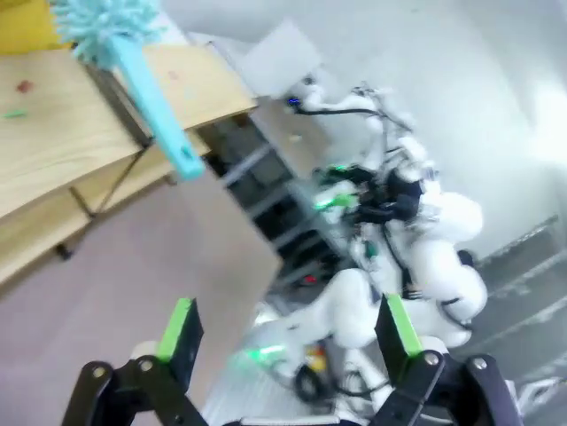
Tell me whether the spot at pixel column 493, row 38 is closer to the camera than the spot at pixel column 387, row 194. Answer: nope
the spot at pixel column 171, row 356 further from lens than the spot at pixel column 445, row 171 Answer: nope
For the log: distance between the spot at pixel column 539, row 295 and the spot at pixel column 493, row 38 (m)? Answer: 2.52
